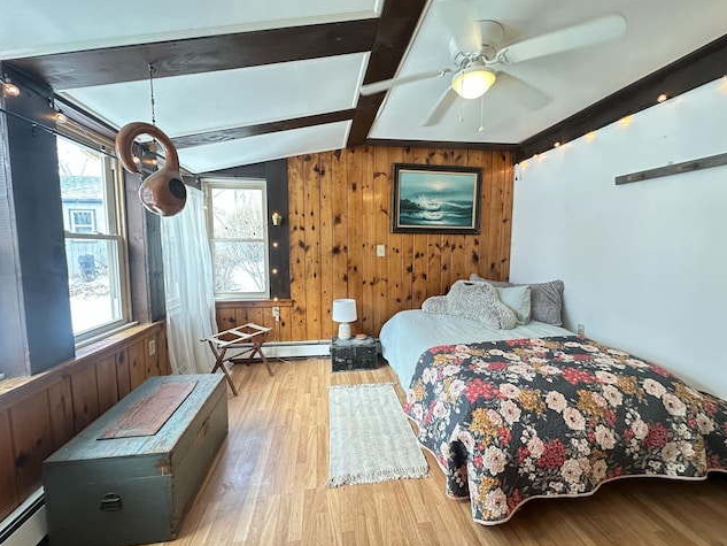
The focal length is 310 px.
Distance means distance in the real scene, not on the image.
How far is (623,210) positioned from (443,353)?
1.78 meters

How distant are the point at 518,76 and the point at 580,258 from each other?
1651 millimetres

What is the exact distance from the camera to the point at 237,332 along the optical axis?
3084 mm

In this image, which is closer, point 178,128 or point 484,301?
point 178,128

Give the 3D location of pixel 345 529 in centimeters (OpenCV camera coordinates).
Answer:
(-9, 121, 146)

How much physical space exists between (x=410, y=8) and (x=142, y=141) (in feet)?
6.49

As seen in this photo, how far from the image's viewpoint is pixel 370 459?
1912 millimetres

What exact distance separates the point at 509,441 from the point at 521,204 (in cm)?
290

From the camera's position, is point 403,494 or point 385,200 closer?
point 403,494

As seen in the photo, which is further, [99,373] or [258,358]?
[258,358]

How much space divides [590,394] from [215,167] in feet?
11.6

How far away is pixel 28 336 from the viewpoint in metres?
1.38

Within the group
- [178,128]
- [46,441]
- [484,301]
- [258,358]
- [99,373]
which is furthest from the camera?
[258,358]

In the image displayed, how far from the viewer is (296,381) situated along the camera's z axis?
3014 millimetres

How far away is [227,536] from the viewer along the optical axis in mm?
1428

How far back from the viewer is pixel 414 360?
2310mm

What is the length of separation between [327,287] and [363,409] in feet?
4.85

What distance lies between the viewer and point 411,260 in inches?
142

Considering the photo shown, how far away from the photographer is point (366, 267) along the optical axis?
3.56 metres

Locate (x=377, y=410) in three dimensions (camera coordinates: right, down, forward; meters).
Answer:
(0.11, 1.09, 2.44)

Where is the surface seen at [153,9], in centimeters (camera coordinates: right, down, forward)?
(-76, -95, 112)

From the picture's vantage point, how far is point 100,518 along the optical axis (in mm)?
1343

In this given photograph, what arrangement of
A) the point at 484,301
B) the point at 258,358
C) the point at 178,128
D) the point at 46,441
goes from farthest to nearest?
the point at 258,358 → the point at 484,301 → the point at 178,128 → the point at 46,441
